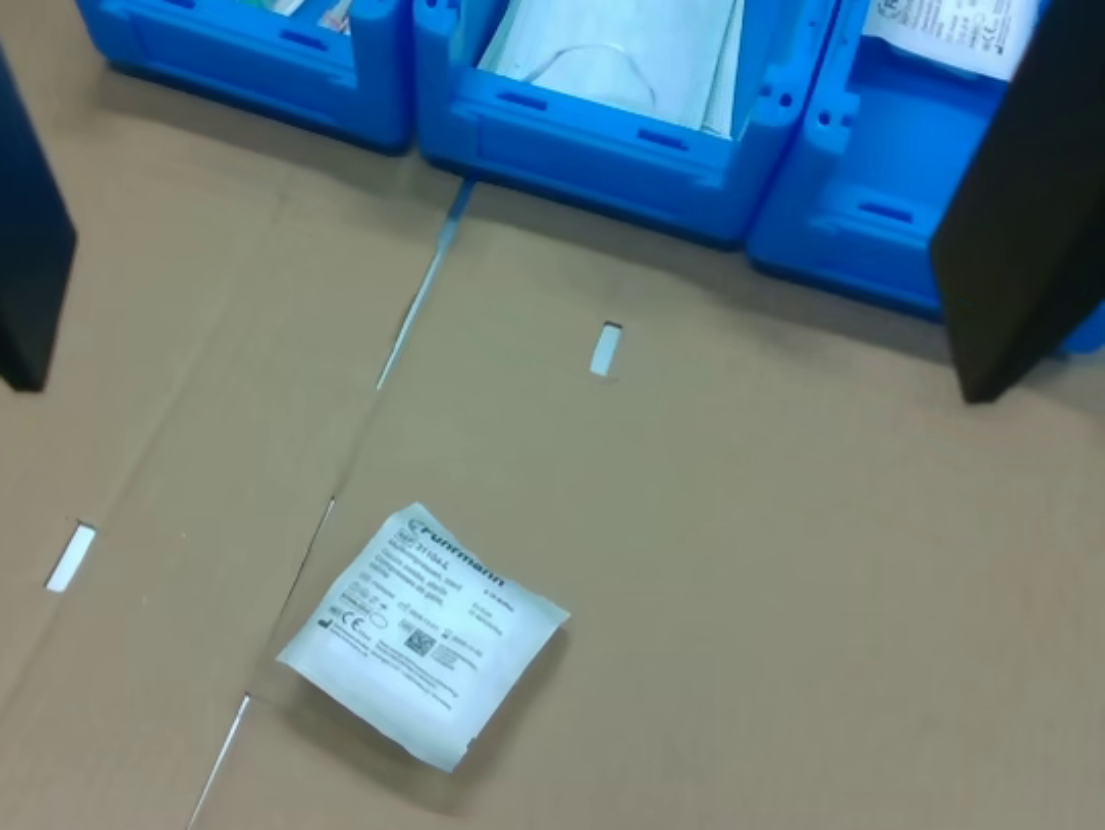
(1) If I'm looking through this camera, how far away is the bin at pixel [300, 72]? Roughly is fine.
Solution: approximately 53 centimeters
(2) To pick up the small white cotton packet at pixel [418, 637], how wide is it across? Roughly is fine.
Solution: approximately 7 centimeters
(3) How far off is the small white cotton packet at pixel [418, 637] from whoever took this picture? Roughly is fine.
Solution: approximately 42 centimeters
